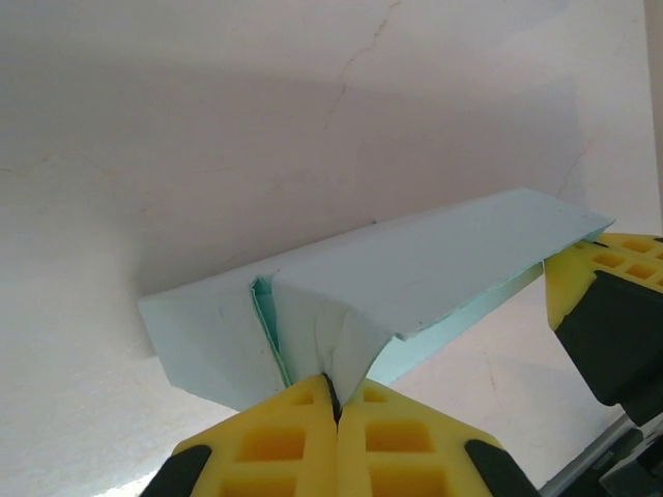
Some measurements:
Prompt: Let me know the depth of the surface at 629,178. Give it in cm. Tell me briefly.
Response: From the lens, the surface at 629,178 is about 51.6 centimetres away.

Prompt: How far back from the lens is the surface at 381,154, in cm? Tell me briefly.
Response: From where the picture was taken, the surface at 381,154 is about 27.4 centimetres away.

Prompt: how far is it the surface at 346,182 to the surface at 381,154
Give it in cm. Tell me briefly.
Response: The Euclidean distance from the surface at 346,182 to the surface at 381,154 measures 3.7 centimetres.

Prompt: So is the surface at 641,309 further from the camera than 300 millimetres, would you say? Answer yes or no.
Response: No

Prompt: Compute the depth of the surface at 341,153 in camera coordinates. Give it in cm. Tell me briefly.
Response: The distance from the camera to the surface at 341,153 is 25.4 centimetres.

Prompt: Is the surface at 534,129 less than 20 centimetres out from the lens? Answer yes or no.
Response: No

